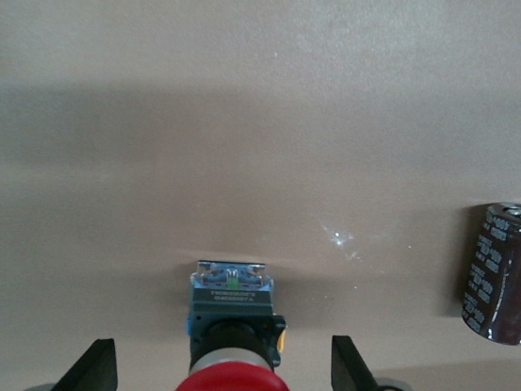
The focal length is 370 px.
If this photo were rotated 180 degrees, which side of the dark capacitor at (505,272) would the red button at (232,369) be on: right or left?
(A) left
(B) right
B
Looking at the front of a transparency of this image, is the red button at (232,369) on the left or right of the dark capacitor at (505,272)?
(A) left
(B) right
A
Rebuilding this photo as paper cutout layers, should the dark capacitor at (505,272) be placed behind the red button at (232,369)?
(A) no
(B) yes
B
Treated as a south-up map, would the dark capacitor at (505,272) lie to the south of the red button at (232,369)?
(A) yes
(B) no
A
